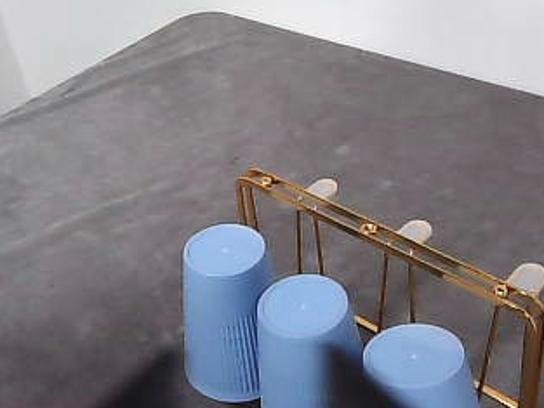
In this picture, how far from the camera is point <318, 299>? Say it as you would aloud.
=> Forty-eight centimetres.
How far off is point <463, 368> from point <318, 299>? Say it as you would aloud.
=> Nine centimetres.
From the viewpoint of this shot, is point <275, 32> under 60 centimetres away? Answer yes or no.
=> No.
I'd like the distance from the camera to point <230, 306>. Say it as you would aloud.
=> Fifty-two centimetres.
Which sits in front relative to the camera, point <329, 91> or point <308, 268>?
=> Point <308, 268>.
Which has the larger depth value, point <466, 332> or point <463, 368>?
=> Point <466, 332>.
